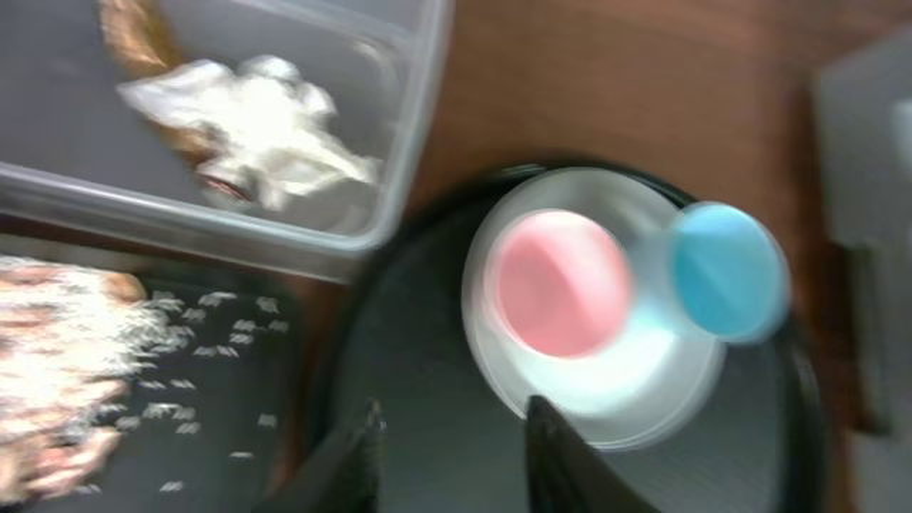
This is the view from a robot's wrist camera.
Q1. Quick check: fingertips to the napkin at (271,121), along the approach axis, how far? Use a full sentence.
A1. In the gripper's forward direction, the gap from the tips to the napkin at (271,121) measures 20.3 centimeters.

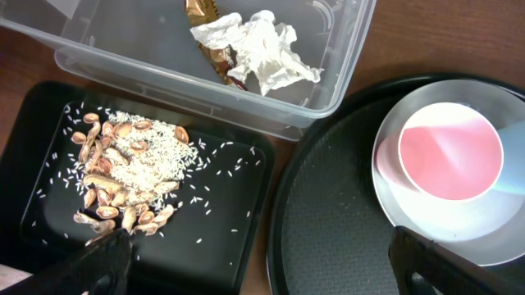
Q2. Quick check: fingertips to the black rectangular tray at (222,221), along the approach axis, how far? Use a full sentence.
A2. In the gripper's forward direction, the gap from the tips to the black rectangular tray at (222,221) measures 15.2 centimeters.

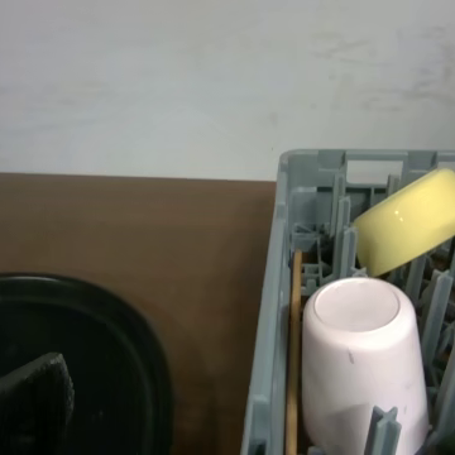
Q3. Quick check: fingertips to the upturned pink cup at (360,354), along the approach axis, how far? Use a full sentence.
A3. In the gripper's forward direction, the gap from the tips to the upturned pink cup at (360,354) measures 8.4 centimeters.

